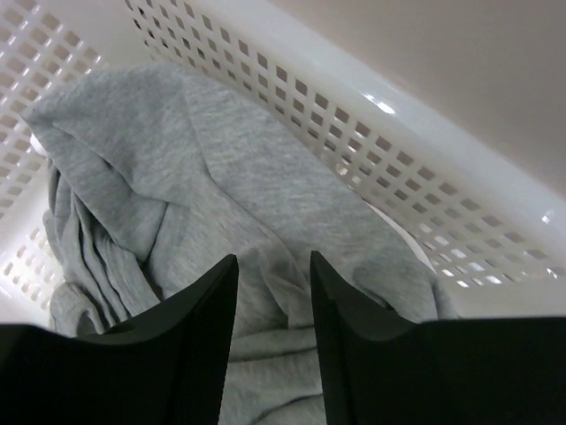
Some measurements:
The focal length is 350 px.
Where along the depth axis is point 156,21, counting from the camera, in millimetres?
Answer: 186 millimetres
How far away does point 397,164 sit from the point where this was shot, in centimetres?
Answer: 14.8 centimetres
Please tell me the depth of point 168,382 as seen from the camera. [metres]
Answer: 0.063 metres
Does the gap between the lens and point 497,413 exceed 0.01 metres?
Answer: yes
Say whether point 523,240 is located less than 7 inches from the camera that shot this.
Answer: yes
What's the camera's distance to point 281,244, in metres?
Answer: 0.164 metres
